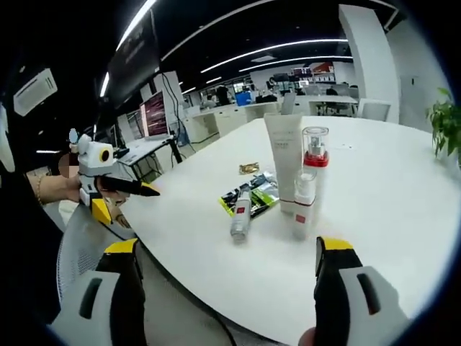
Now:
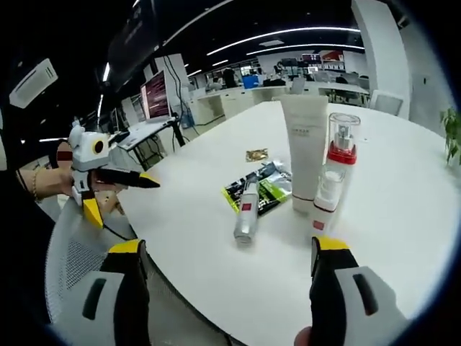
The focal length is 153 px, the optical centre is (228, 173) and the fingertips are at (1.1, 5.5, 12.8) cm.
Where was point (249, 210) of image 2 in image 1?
[242, 213]
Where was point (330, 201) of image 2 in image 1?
[305, 197]
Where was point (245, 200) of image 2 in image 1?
[239, 204]
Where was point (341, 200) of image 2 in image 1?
[317, 196]
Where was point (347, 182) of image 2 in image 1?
[322, 182]
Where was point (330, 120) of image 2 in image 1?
[304, 133]
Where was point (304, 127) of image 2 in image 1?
[284, 141]
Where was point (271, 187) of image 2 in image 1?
[262, 195]
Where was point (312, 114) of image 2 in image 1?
[290, 130]
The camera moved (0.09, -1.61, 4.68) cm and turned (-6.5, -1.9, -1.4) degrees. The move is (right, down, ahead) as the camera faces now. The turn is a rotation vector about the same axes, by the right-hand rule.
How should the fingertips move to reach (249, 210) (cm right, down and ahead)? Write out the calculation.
Same point in image 1: (242, 213)
Lens distortion: small
With the camera's turn undone = (242, 213) rotated by (6.5, 1.9, 1.4) degrees = (246, 195)
Shift in y = 195 - 210 = -15 px
Pixels from centre = 195 - 173 = 22 px
Depth = (focal length * move down - pixels from centre * move ahead) / shift = (153 * (-1.61) - 22 * 4.68) / (-15) = (-246.33 - 102.96) / (-15) = -349.29 / (-15) = 23.3 cm
Right of the camera ≈ 3.2 cm
Down from the camera ≈ 5.8 cm
Offset = (right, down, depth) - fingertips = (3.2, 5.8, 23.3) - (1.1, 5.5, 12.8) = (2.1, 0.3, 10.5) cm
Between the fingers? no
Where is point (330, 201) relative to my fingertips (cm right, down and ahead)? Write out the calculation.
Same point in image 1: (305, 197)
Lens distortion: too large to triangulate
Depth by eye ≈ 13.3 cm
Right of the camera ≈ 10.7 cm
Down from the camera ≈ 2.9 cm
Offset = (right, down, depth) - fingertips = (10.7, 2.9, 13.3) - (1.1, 5.5, 12.8) = (9.6, -2.6, 0.5) cm
Between the fingers? no
